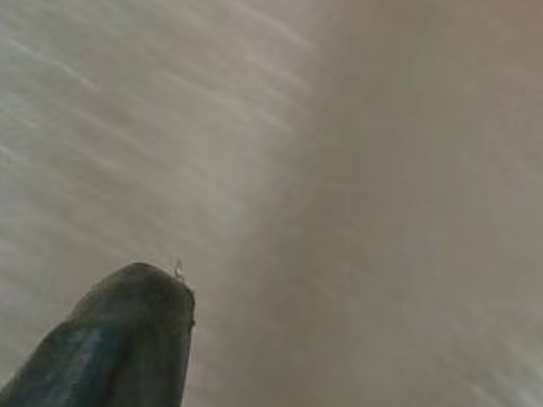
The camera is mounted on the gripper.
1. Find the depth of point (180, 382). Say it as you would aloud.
nine centimetres
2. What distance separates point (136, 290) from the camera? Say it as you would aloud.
nine centimetres
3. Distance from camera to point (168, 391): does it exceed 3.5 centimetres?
yes
